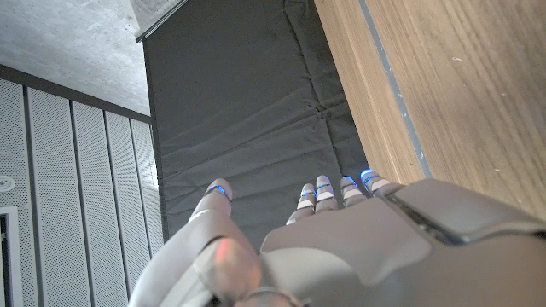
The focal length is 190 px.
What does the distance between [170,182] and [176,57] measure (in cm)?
56.0

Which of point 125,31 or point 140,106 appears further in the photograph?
point 140,106

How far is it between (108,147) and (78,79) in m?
0.43

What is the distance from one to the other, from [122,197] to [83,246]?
1.174ft

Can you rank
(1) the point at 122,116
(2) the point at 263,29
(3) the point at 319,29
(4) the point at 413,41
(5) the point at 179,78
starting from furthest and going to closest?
(1) the point at 122,116 → (5) the point at 179,78 → (2) the point at 263,29 → (3) the point at 319,29 → (4) the point at 413,41

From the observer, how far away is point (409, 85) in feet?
0.71

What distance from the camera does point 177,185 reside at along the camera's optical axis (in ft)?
2.74

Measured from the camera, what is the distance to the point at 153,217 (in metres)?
1.57

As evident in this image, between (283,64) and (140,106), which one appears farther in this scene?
(140,106)

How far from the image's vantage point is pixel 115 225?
1303 mm

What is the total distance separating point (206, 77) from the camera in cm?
83.6

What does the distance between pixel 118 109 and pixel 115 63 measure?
485 millimetres

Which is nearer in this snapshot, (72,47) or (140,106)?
(72,47)

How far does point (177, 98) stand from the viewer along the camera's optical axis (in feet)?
2.92

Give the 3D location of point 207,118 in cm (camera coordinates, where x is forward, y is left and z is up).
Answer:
(81.1, 28.4, 17.4)

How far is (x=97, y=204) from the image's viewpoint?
124.0cm

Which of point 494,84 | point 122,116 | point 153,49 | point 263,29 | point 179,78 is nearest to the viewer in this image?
point 494,84

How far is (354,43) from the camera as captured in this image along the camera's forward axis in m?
0.34

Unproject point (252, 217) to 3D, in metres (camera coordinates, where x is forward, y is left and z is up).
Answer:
(0.709, 0.079, -0.190)

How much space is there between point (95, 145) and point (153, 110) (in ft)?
2.53

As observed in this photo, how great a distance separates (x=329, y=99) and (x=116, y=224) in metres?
1.56

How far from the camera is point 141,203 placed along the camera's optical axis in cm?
151.5

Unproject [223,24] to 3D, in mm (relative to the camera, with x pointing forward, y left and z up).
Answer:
(823, 221, 555)
